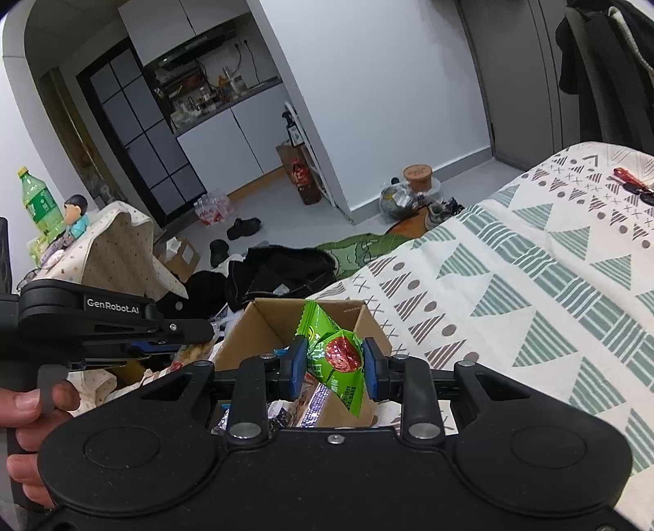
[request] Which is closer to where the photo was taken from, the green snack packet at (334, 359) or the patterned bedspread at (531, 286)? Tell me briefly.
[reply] The green snack packet is nearer the lens.
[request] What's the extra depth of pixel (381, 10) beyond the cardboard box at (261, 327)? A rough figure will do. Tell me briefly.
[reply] Approximately 0.58 meters.
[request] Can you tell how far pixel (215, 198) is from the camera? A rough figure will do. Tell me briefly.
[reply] About 2.08 meters from the camera.
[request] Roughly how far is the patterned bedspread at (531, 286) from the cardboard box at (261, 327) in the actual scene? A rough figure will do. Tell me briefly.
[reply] It comes to 0.34 meters.
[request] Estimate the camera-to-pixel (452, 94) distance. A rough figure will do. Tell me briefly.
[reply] That's 1.25 meters.
